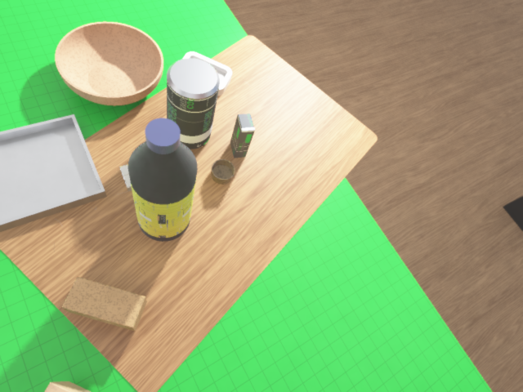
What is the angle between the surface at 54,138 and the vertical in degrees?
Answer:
Around 90°.
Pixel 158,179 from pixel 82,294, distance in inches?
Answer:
Around 6.5 inches.
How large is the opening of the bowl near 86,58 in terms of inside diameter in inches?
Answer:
Around 5.6 inches.
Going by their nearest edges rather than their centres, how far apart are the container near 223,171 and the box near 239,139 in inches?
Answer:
Around 0.7 inches.
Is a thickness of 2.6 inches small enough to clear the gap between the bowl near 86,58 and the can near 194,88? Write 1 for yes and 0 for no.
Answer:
0
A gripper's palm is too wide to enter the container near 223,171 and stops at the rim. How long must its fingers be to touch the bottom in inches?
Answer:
Around 0.5 inches.
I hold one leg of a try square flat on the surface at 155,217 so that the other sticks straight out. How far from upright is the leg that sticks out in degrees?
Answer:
Around 90°.
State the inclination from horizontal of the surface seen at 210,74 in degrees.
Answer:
Around 1°.
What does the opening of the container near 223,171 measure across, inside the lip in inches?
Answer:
Around 1.2 inches.
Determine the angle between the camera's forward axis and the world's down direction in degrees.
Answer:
Around 29°.
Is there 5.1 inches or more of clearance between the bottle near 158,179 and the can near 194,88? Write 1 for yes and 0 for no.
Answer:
0
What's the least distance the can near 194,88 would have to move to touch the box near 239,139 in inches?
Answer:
Around 1.2 inches.
